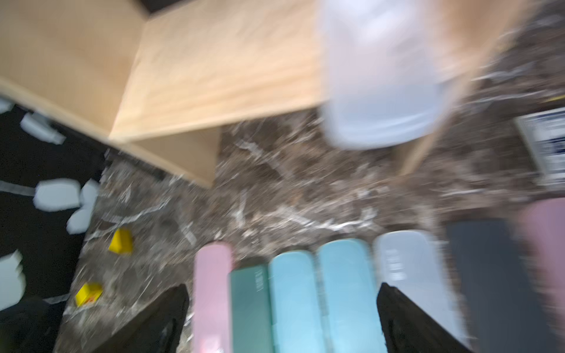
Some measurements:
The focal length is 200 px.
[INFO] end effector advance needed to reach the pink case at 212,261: 22 centimetres
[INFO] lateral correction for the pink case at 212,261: Left
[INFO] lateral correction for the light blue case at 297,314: Right
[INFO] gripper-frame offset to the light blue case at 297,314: Right 3 centimetres, down 22 centimetres, forward 13 centimetres
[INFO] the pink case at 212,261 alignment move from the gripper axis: Left 14 centimetres, down 22 centimetres
